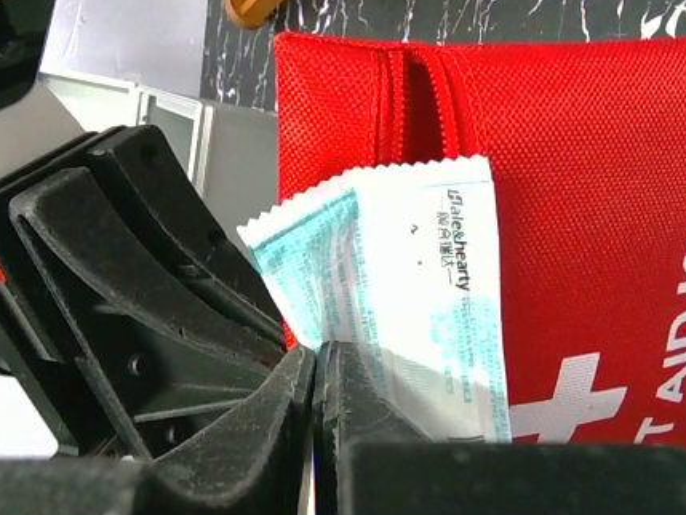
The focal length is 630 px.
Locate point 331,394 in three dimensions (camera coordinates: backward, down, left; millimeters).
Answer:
(-108, 24, 2)

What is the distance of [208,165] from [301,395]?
0.303 metres

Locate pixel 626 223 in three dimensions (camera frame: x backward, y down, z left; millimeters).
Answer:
(-139, -8, -63)

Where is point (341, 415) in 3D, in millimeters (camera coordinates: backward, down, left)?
(-95, 24, 0)

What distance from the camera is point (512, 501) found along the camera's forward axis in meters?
0.032

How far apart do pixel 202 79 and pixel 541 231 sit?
0.655 metres

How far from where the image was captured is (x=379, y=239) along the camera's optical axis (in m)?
0.129

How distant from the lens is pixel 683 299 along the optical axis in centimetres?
15.2

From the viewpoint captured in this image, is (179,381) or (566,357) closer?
(566,357)

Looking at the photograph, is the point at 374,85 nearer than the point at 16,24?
Yes

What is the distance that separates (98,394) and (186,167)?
36.2 cm

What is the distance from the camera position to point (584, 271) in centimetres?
14.1

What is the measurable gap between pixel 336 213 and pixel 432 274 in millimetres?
23

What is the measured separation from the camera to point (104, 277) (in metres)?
0.169

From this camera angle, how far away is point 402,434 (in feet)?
0.287

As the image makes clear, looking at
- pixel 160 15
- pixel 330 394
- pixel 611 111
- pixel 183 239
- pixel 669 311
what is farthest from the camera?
pixel 160 15

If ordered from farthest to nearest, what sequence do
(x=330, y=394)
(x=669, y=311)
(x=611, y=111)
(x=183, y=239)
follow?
(x=183, y=239) → (x=669, y=311) → (x=611, y=111) → (x=330, y=394)

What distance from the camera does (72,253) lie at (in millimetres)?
166

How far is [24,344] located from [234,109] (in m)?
0.243

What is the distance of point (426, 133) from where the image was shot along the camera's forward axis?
13.3cm

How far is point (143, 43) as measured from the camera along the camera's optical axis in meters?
0.715

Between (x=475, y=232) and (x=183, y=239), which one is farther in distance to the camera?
(x=183, y=239)

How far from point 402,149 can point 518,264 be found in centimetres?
3.6
